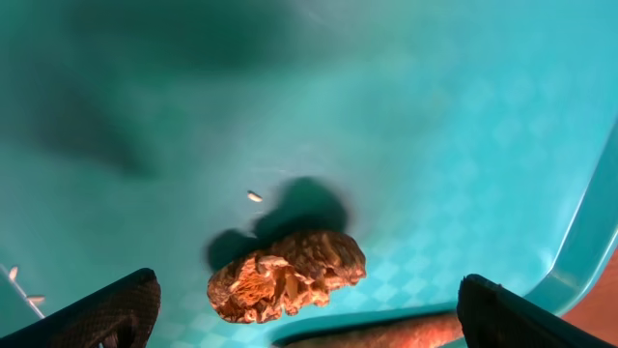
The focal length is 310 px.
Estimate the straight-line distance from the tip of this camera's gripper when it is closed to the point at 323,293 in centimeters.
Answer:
3.6

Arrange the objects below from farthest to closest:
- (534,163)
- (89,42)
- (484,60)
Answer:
(534,163) > (484,60) > (89,42)

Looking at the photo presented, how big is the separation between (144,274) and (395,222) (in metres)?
0.108

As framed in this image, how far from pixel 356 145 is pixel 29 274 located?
144mm

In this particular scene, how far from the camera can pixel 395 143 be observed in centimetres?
12.8

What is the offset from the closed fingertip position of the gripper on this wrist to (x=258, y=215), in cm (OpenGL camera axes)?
(-2.1, 1.7, -3.8)

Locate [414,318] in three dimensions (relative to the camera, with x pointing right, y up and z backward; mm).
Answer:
(63, -87, -189)

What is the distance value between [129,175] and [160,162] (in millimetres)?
12

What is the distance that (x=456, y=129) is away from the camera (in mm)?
130

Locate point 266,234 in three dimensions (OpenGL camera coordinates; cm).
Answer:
(-1.9, -2.6, -14.0)

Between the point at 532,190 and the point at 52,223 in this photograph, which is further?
the point at 532,190

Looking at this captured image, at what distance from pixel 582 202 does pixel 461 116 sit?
0.101m

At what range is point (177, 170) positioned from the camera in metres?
0.117

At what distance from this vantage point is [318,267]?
124 millimetres

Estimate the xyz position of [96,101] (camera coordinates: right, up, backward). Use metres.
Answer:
(-0.070, 0.024, -0.101)

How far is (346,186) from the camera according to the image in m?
0.134

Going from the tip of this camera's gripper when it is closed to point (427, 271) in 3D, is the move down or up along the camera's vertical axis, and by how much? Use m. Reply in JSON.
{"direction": "down", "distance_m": 0.019}

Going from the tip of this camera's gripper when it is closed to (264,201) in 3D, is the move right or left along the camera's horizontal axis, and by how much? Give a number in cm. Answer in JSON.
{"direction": "left", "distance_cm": 1.8}

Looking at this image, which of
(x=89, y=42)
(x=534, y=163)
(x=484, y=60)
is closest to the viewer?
(x=89, y=42)

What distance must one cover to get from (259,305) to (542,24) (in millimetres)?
158

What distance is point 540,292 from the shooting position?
196mm

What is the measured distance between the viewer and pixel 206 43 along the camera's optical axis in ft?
0.324

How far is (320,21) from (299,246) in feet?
0.276

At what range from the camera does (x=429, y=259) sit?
0.549 feet

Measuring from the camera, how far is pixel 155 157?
113mm

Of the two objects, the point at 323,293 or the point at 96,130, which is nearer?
the point at 96,130
